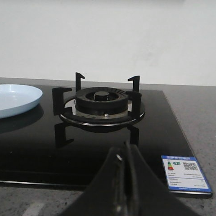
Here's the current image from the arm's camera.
> Could you work out how far sideways the hand needs to shift to line up with the blue energy label at x=185, y=173? No need to be exact. Reply in plain English.
To be in line with the blue energy label at x=185, y=173, the fingertips should slide 3 inches right.
> What's the remaining forward stroke to the blue energy label at x=185, y=173? No need to be exact. Reply in plain English.
The approach-axis offset between the TCP and the blue energy label at x=185, y=173 is 5 inches.
> Approach-axis distance from fingertips to the bare burner at x=100, y=104, please. No need to be exact. Reply in plain English.
Projected onto the approach axis, the distance from the fingertips to the bare burner at x=100, y=104 comes to 11 inches.
> Horizontally speaking, is the bare burner at x=100, y=104 right of the tool tip? Answer yes or no.
No.
> How far above or below the gripper's pointing line does the blue energy label at x=185, y=173 sit in the in-hand camera? No need to be exact. Reply in plain English.
In the tool frame, the up-or-down offset from the tool line to the blue energy label at x=185, y=173 is 4 inches down.
